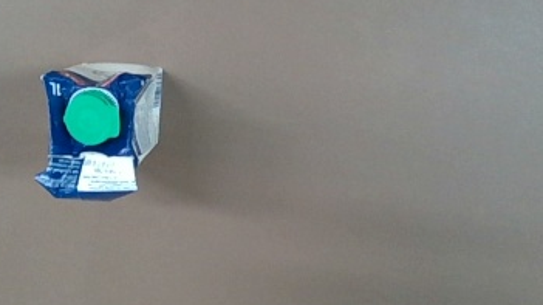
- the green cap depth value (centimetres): 35.2
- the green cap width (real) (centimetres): 3.4
